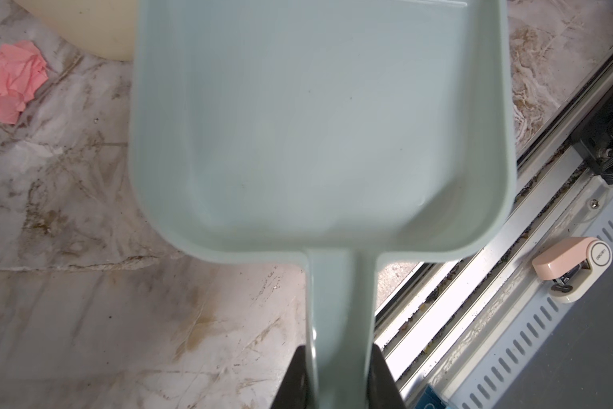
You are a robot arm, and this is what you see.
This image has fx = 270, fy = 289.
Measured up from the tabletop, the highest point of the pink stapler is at 3.0 centimeters.
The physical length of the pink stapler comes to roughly 6.6 centimeters.
